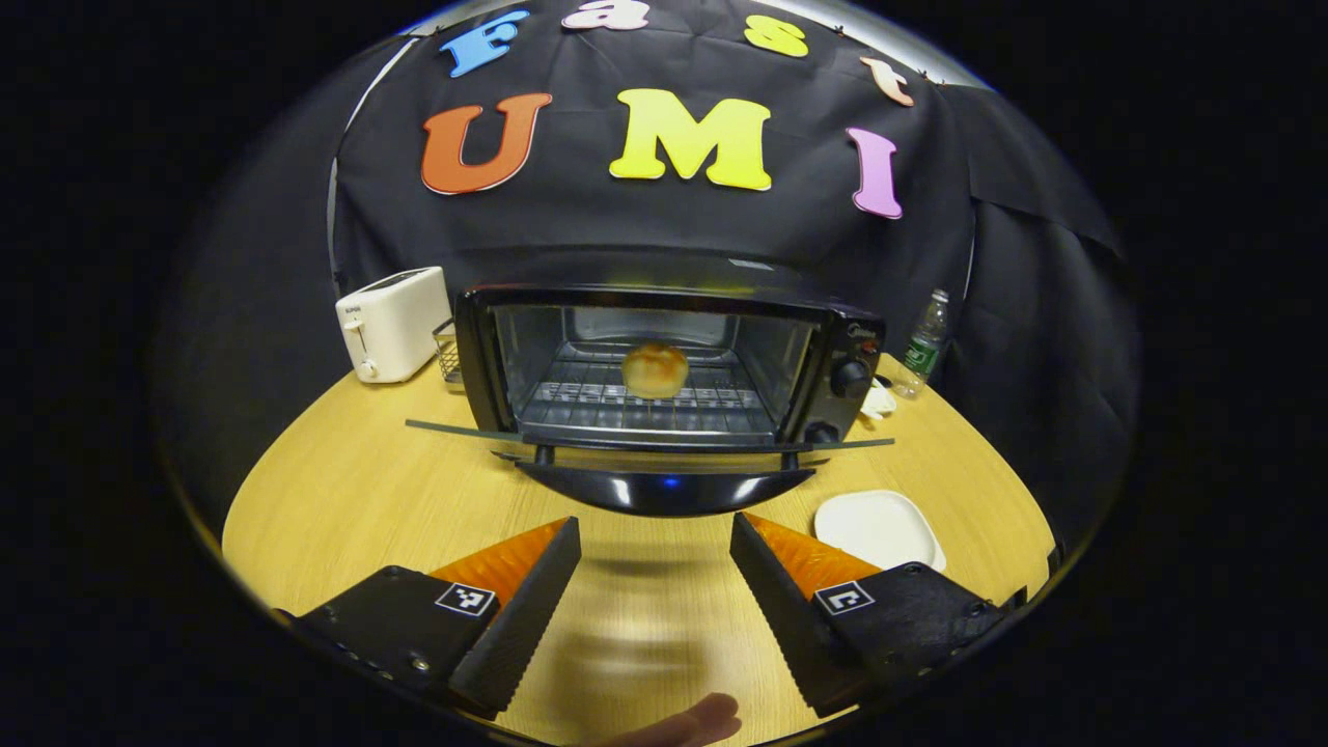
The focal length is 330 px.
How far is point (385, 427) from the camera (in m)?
0.296
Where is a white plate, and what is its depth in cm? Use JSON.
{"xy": [868, 522], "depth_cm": 22.2}
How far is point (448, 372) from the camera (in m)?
0.379
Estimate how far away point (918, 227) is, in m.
0.560
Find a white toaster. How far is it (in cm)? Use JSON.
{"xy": [394, 312], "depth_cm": 33.7}
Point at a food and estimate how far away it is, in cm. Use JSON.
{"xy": [657, 361], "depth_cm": 29.3}
